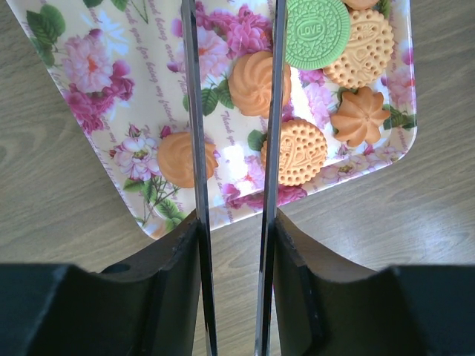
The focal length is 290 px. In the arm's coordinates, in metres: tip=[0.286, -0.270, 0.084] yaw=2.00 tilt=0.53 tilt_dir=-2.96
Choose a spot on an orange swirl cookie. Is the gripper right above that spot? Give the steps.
Orange swirl cookie: at (251, 76)
Going straight down, the gripper lands at: (224, 170)
Error right in the image ≈ 0.018 m
Error up in the image ≈ 0.066 m
Image right, in the arm's axes = (cos(yaw), sin(yaw)) = (cos(2.00), sin(2.00)) = (-0.416, 0.909)
Image up, in the arm's axes = (-sin(yaw), cos(yaw)) = (-0.909, -0.416)
Move = error right × image right + error up × image up = 0.018 × (-0.416, 0.909) + 0.066 × (-0.909, -0.416) = (-0.067, -0.011) m
Target = tip + move = (0.286, -0.270) + (-0.067, -0.011) = (0.219, -0.281) m
Distance to move = √((-0.067)² + (-0.011)²) = 0.068 m
Lined up (within 0.02 m)? 0.068 ≥ 0.02, so no
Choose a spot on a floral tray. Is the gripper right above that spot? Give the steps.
Floral tray: at (113, 53)
Going straight down, the gripper lands at: (224, 170)
Error right in the image ≈ -0.066 m
Error up in the image ≈ 0.080 m
Image right, in the arm's axes = (cos(yaw), sin(yaw)) = (cos(2.00), sin(2.00)) = (-0.416, 0.909)
Image up, in the arm's axes = (-sin(yaw), cos(yaw)) = (-0.909, -0.416)
Move = error right × image right + error up × image up = -0.066 × (-0.416, 0.909) + 0.080 × (-0.909, -0.416) = (-0.045, -0.093) m
Target = tip + move = (0.286, -0.270) + (-0.045, -0.093) = (0.241, -0.363) m
Distance to move = √((-0.045)² + (-0.093)²) = 0.103 m
Lined up (within 0.02 m)? 0.103 ≥ 0.02, so no
